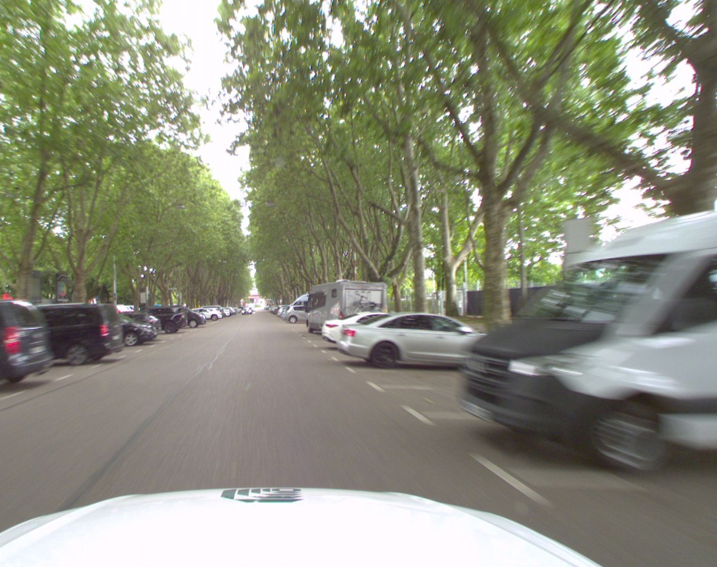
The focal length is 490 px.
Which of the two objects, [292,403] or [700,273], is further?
[292,403]

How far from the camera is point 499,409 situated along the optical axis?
215 inches

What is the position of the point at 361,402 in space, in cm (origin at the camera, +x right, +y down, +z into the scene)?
(-3, 184, 775)

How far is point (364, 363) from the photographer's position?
13586 mm

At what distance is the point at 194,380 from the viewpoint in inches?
385

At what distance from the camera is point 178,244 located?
46.0 metres

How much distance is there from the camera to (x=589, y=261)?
21.6 feet

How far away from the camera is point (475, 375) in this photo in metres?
5.84

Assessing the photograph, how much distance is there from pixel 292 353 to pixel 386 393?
765cm

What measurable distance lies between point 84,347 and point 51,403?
666 centimetres

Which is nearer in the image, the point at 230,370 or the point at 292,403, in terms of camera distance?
the point at 292,403

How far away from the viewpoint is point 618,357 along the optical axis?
5.18 m

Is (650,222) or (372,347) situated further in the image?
(372,347)

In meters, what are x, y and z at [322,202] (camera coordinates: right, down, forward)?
(-3.27, -6.45, 40.10)

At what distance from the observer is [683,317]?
6.25m

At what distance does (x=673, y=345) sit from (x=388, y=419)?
3144 millimetres

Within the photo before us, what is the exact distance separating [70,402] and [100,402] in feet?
1.98

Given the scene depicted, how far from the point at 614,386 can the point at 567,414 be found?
0.50 m

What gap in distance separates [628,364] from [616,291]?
222cm

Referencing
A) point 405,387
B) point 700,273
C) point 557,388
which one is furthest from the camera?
point 405,387

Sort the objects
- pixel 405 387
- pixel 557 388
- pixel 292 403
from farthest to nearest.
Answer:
pixel 405 387
pixel 292 403
pixel 557 388

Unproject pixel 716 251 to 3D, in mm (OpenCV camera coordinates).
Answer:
(3292, -285, 5523)

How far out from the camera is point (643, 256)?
19.0ft
